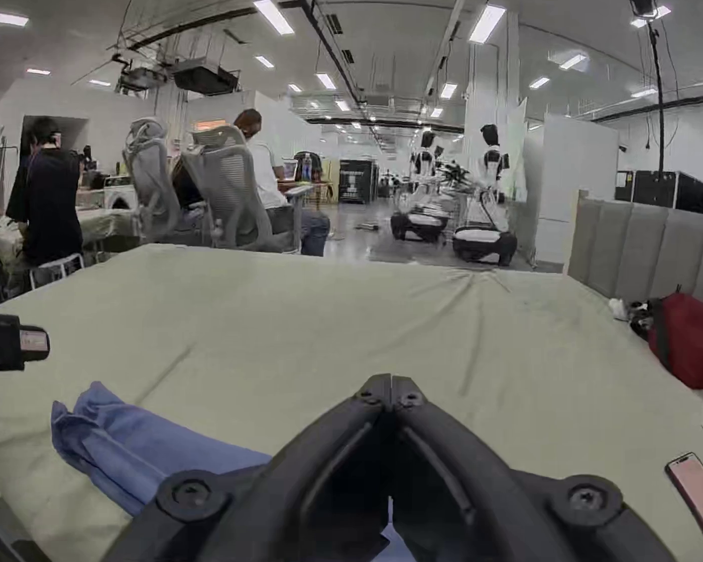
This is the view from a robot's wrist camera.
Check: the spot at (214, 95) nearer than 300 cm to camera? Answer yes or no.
no

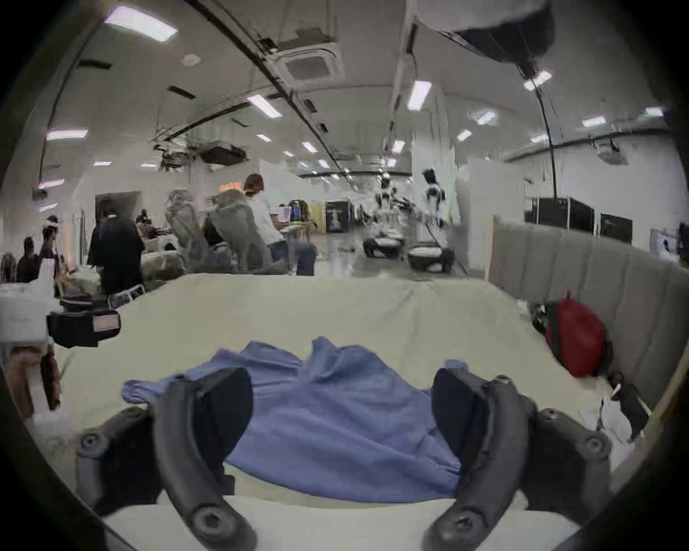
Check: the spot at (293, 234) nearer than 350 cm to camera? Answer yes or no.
yes

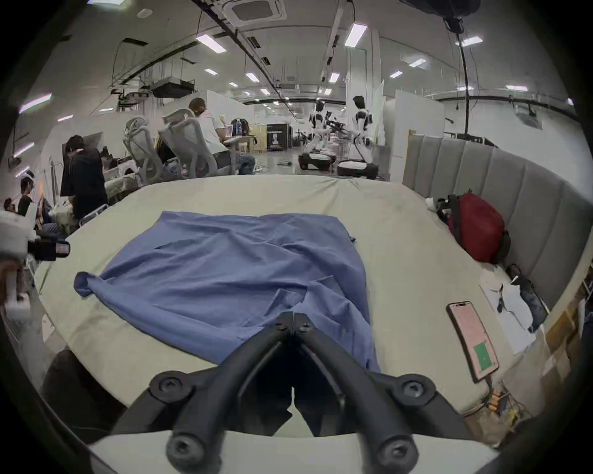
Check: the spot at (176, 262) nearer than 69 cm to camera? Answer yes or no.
yes

